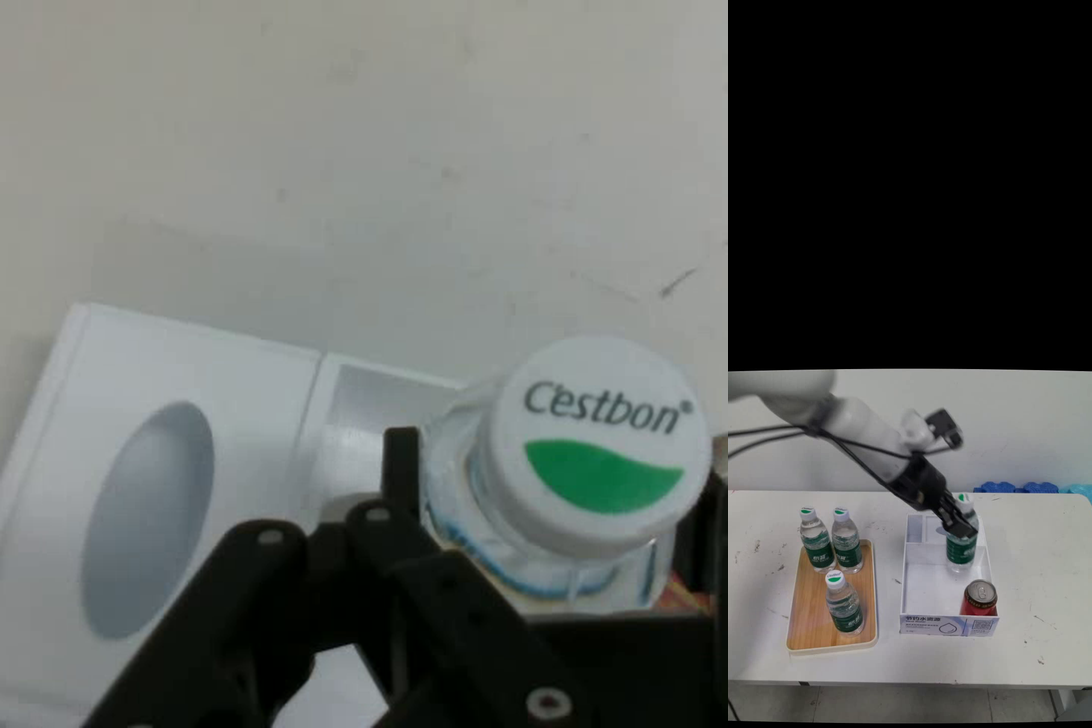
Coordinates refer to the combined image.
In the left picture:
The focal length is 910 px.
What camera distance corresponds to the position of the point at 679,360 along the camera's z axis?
1.443ft

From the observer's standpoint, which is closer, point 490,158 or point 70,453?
point 70,453

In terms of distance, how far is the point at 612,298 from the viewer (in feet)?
1.483

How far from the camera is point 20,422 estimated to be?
424 mm

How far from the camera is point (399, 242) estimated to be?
1.518 feet

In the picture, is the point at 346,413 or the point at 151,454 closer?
the point at 151,454

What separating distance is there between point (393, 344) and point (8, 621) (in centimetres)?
20.7

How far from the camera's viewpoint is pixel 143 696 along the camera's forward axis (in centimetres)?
10.4

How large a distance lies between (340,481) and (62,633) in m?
0.135

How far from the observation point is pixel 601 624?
118 mm

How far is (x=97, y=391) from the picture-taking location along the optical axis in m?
0.349

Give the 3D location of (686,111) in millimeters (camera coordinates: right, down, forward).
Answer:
(174, -137, 495)

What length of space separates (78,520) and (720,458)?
0.733 ft

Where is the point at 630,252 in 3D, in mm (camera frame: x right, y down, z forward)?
(134, -56, 462)

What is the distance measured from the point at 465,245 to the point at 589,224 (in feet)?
0.215

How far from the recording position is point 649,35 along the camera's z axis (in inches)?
20.27

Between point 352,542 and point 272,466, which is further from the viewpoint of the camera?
point 272,466

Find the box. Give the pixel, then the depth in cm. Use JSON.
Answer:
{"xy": [64, 502], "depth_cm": 33.4}
